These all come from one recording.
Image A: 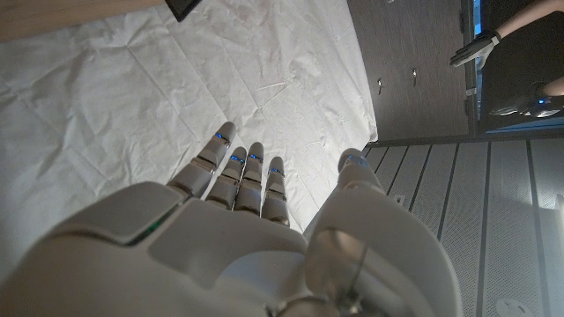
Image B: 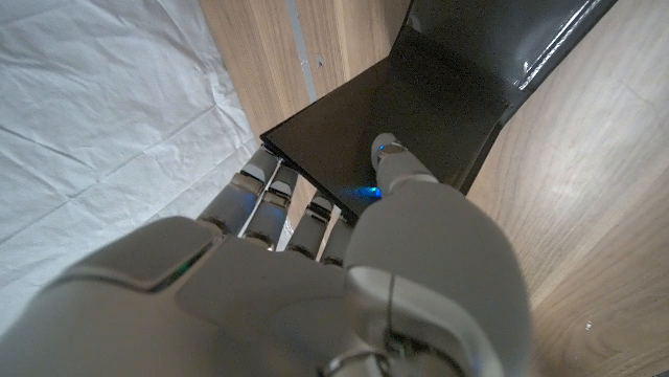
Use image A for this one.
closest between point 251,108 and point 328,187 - point 251,108
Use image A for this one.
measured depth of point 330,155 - 0.922 m
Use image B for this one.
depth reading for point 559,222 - 0.230 m
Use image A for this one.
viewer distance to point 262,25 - 0.672 m
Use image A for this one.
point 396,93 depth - 1.758 m
